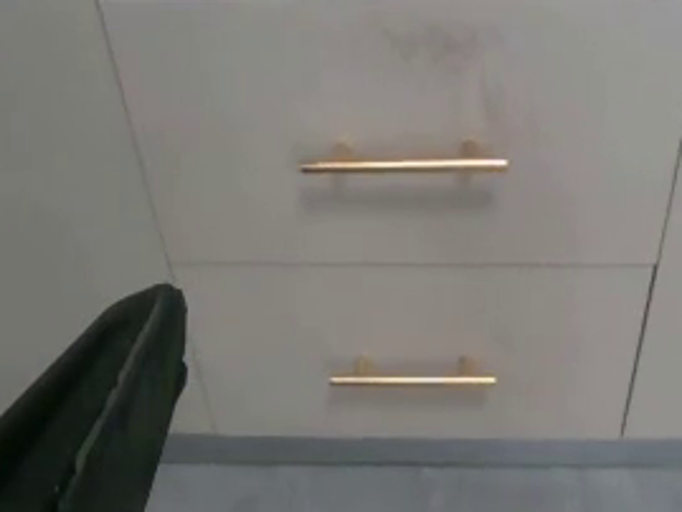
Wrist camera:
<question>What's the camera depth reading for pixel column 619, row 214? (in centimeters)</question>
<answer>68.4cm, roughly.</answer>
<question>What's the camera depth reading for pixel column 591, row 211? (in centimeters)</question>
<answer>68.4cm, roughly.</answer>
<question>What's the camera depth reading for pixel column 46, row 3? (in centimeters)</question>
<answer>61.7cm, roughly.</answer>
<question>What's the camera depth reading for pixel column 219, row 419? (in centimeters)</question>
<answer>88.9cm, roughly.</answer>
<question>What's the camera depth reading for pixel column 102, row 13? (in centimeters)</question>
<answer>61.8cm, roughly.</answer>
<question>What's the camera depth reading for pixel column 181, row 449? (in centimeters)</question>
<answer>97.4cm, roughly.</answer>
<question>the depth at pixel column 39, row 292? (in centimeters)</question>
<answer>79.9cm or so.</answer>
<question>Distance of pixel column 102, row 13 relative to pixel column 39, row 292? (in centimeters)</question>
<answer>It comes to 29.3cm.</answer>
